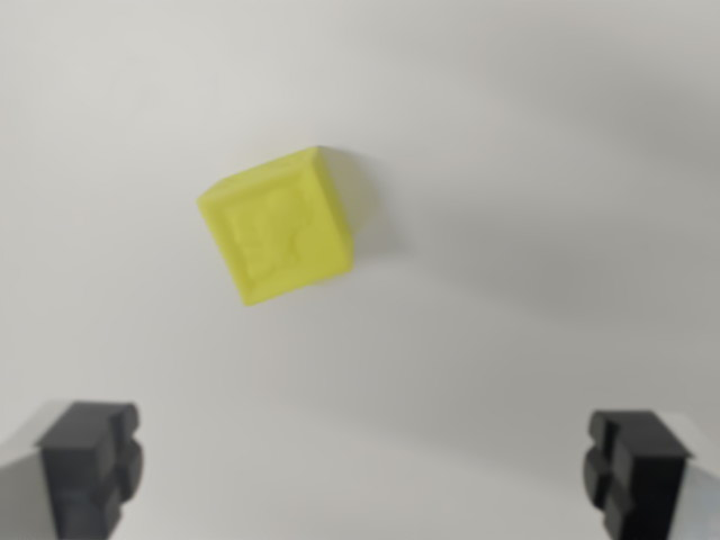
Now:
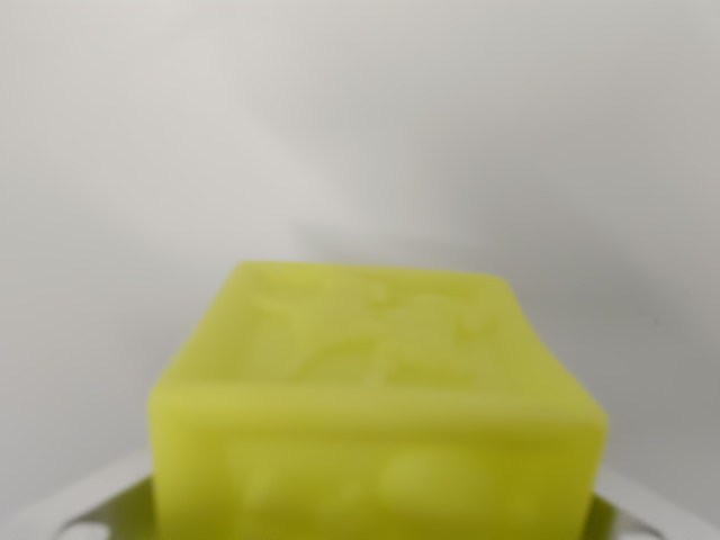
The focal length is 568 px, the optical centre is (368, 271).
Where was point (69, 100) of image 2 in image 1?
[102, 161]
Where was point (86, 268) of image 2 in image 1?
[142, 239]
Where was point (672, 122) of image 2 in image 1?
[381, 46]
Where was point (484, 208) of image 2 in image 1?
[314, 129]
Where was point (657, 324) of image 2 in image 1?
[430, 150]
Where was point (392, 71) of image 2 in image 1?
[238, 83]
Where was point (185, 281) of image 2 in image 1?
[190, 226]
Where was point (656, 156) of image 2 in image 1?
[383, 67]
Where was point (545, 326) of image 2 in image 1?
[374, 175]
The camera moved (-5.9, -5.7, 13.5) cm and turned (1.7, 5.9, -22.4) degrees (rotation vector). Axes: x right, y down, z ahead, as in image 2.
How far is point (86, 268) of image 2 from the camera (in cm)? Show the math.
In image 1: (142, 239)
Lens distortion: small
Without the rotation = (142, 239) rotated by (-1.7, -5.9, 22.4) degrees = (101, 156)
Parallax in y = 156 - 268 = -112 px
Pixels from centre = 156 - 271 = -115 px
Depth = (focal length · move down - pixels from centre · move ahead) / parallax = (568 · (-5.7) - (-115) · 13.5) / (-112) = (-3237.6 - (-1552.5)) / (-112) = -1685.1 / (-112) = 15.0 cm
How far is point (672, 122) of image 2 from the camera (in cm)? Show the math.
In image 1: (381, 46)
Lens distortion: small
Without the rotation = (381, 46) rotated by (-1.7, -5.9, 22.4) degrees = (404, 76)
Parallax in x = 404 - 672 = -268 px
Pixels from centre = 404 - 368 = 36 px
Depth = (focal length · move right - pixels from centre · move ahead) / parallax = (568 · (-5.9) - 36 · 13.5) / (-268) = (-3351.2 - 486) / (-268) = -3837.2 / (-268) = 14.3 cm
